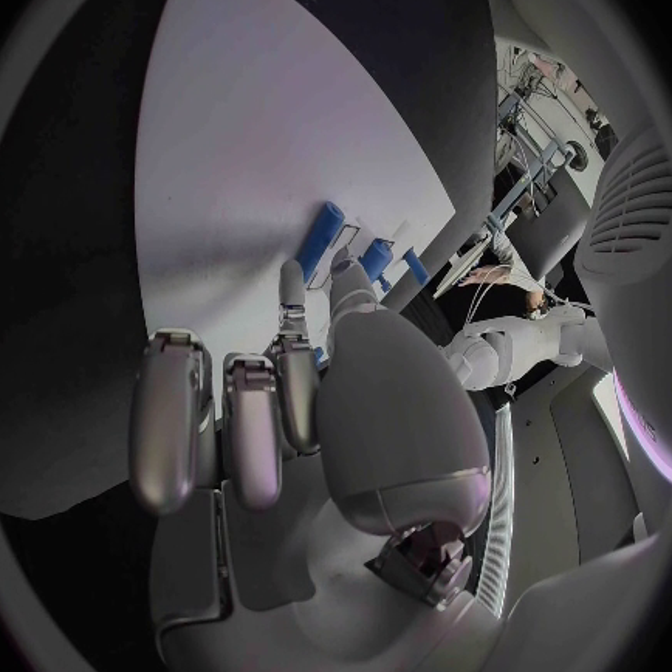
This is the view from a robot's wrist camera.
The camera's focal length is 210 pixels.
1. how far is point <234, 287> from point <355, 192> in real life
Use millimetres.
96 millimetres
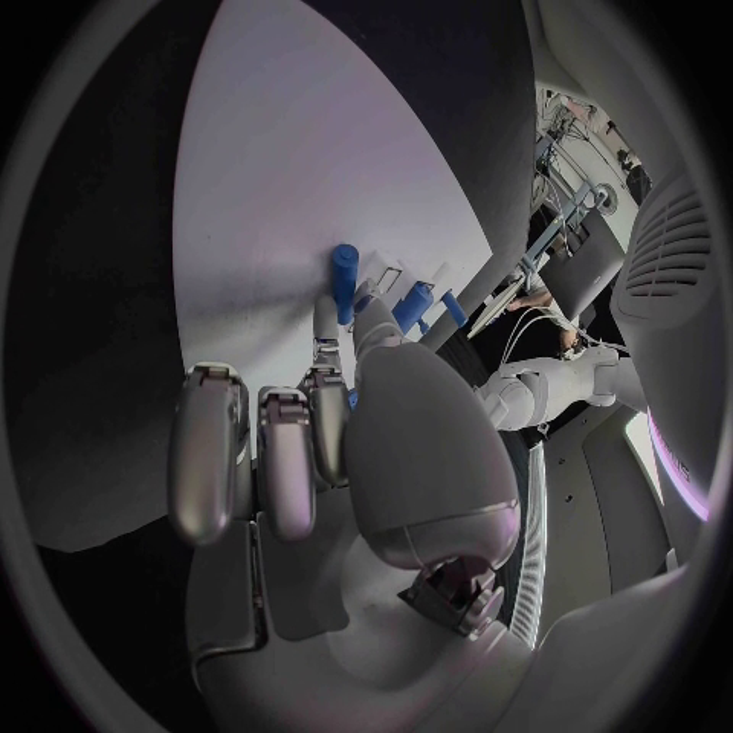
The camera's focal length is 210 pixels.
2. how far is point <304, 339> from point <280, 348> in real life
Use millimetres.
20 millimetres
